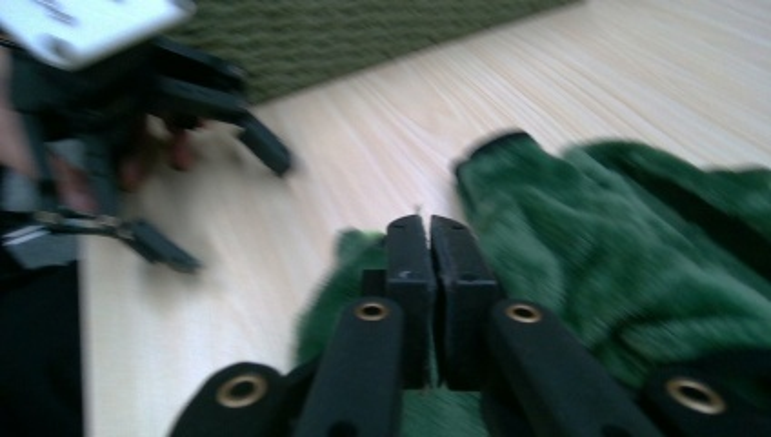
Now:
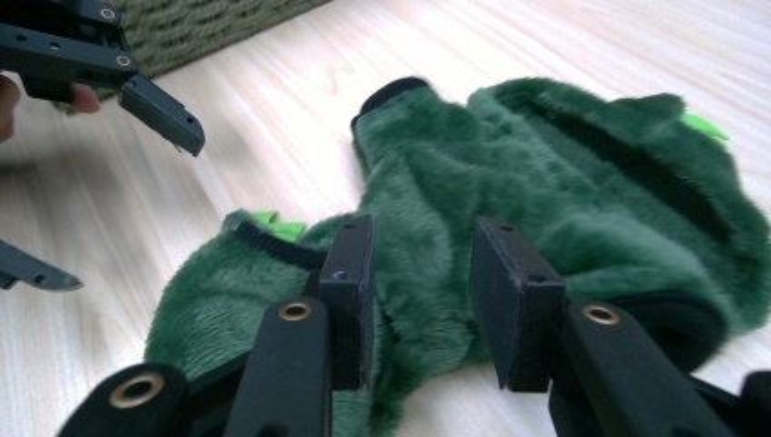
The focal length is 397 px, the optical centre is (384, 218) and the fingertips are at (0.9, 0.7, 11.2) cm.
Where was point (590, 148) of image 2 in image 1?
[676, 210]
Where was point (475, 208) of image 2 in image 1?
[590, 249]
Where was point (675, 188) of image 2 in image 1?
[768, 257]
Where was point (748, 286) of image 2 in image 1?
out of view
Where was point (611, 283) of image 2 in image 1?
[734, 333]
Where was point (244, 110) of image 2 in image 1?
[352, 138]
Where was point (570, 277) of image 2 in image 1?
[686, 321]
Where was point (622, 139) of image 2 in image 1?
[717, 206]
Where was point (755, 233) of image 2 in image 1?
out of view
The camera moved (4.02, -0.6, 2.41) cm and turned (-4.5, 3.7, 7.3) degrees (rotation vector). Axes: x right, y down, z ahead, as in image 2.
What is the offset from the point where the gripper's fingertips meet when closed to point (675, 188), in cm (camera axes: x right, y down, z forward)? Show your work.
In image 1: (768, 257)
Lens distortion: small
Corrected for the turn = (768, 257) rotated by (4.5, -3.7, -7.3) degrees = (721, 180)
Parallax in x = 721 - 675 = 46 px
Pixels from centre = 721 - 384 = 337 px
Depth = (focal length * move right - pixels from centre * move ahead) / parallax = (397 * 4.02 - 337 * 2.41) / 46 = (1595.94 - 812.17) / 46 = 783.77 / 46 = 17.0 cm
Right of the camera ~ 12.6 cm
Down from the camera ~ -1.3 cm
From the fingertips = (right, down, depth) - fingertips = (12.6, -1.3, 17.0) - (0.9, 0.7, 11.2) = (11.7, -2.0, 5.8) cm
Is that point where the fingertips would close? no
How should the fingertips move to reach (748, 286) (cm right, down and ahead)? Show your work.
In image 1: out of view, so can't triangulate
Depth by eye ~ 15.3 cm
Right of the camera ~ 14.2 cm
Down from the camera ~ 2.7 cm
From the fingertips = (right, down, depth) - fingertips = (14.2, 2.7, 15.3) - (0.9, 0.7, 11.2) = (13.3, 2.0, 4.1) cm
Is that point where the fingertips would close? no
